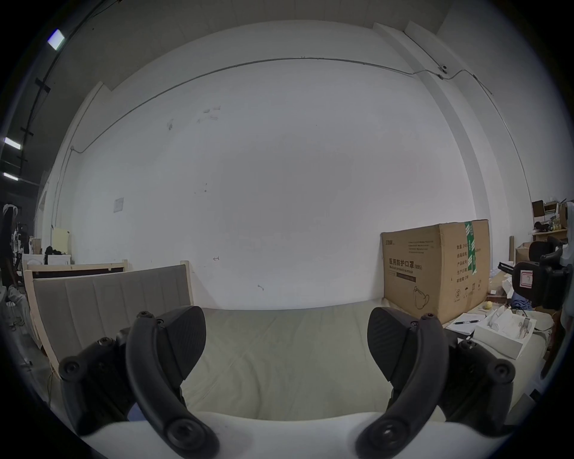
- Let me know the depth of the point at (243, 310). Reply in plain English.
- The image puts the point at (243, 310) at a depth of 113 cm.
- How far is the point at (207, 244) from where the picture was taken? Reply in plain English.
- The camera is separated from the point at (207, 244) by 122 cm.
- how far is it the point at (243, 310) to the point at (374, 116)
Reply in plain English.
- Between the point at (243, 310) and the point at (374, 116), the distance is 207 cm.
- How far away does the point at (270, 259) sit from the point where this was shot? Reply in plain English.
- Seen from the camera, the point at (270, 259) lies at a depth of 119 cm.
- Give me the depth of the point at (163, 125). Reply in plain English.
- Measured from the camera, the point at (163, 125) is 139 cm away.
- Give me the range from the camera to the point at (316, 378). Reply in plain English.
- Relative to the camera, the point at (316, 378) sits at a depth of 41 cm.
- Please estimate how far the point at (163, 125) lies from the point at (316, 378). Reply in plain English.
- The distance from the point at (163, 125) to the point at (316, 378) is 252 cm.
